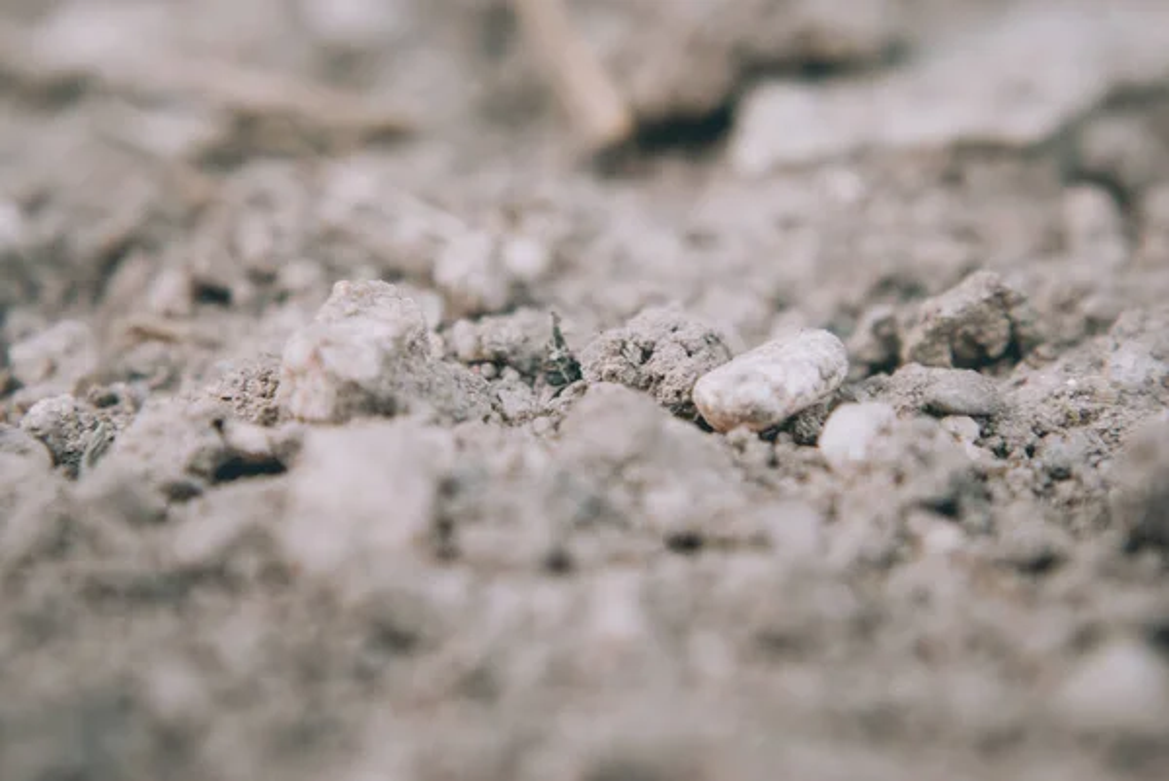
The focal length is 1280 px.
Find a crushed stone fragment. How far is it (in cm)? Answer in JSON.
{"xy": [373, 363], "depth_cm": 12.4}
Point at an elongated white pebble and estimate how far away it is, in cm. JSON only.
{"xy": [772, 380], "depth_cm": 12.9}
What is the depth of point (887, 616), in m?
0.109
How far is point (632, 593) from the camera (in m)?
0.108
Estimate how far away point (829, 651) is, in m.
0.105
